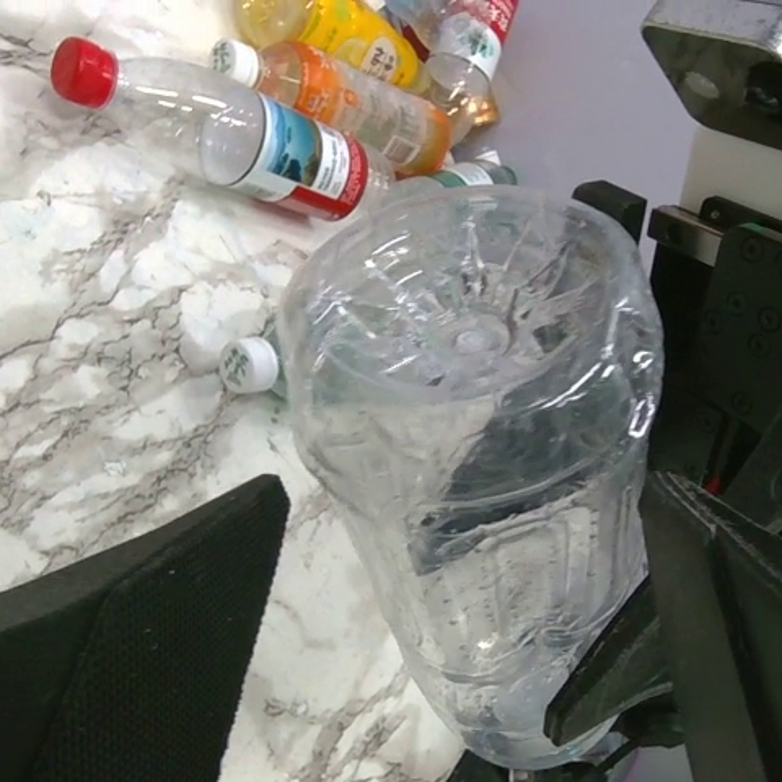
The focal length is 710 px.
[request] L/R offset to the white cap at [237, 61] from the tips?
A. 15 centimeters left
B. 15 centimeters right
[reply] A
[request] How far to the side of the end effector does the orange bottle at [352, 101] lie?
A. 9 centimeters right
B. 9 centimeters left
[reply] B
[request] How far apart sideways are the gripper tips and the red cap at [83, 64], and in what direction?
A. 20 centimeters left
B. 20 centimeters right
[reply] A
